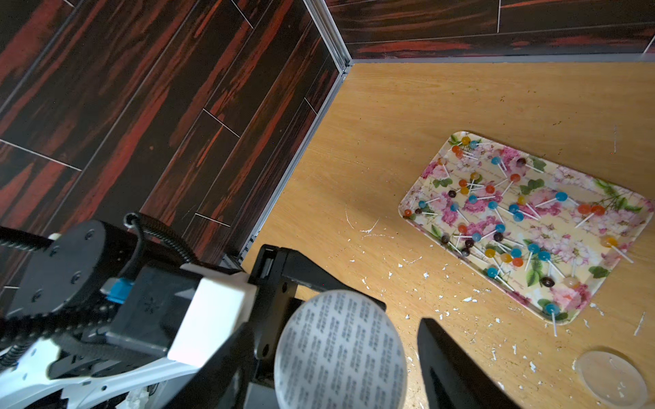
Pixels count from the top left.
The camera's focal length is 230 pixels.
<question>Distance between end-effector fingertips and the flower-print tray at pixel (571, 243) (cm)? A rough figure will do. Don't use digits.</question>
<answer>forty-four centimetres</answer>
